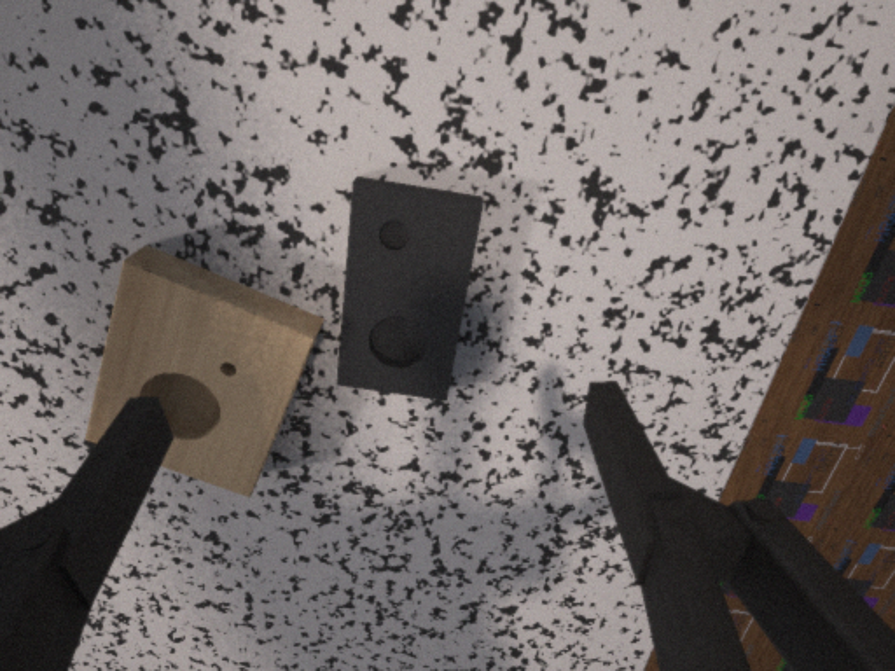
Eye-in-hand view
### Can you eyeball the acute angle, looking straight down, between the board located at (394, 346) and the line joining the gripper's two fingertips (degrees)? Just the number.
80

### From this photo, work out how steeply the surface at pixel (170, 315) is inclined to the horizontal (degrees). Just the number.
0

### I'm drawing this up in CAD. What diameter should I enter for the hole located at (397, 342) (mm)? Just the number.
21

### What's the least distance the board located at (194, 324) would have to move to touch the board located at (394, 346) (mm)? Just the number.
8

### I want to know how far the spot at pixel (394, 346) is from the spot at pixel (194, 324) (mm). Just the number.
70

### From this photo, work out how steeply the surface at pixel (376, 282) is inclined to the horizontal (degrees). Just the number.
0

